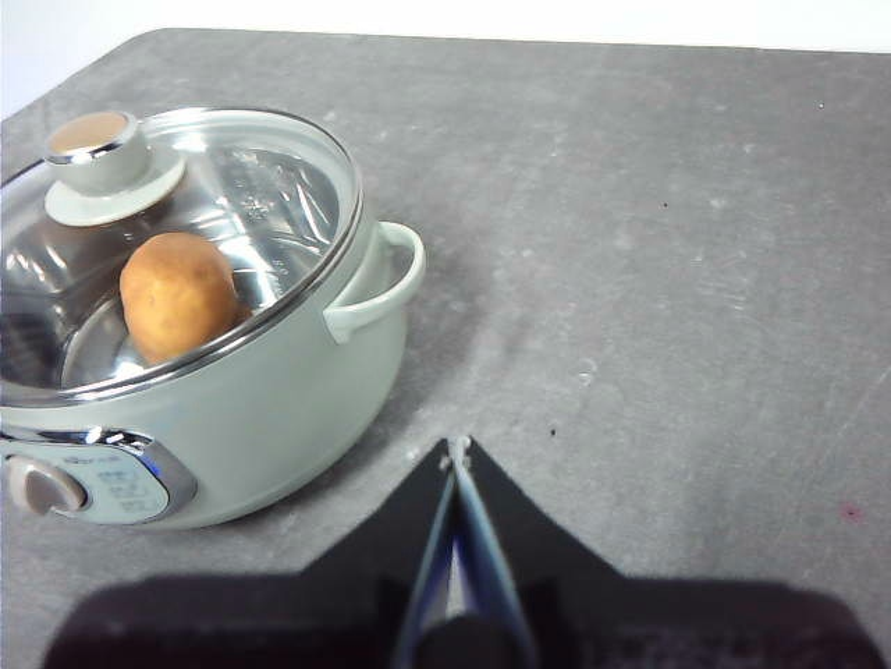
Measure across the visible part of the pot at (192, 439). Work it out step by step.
Physical span ≈ 25.6 cm
Opposite edges: (212, 109), (212, 523)
Span in the image = 523 - 109 = 414 px
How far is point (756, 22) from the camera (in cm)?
65.3
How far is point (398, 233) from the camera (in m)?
0.337
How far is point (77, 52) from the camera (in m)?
0.926
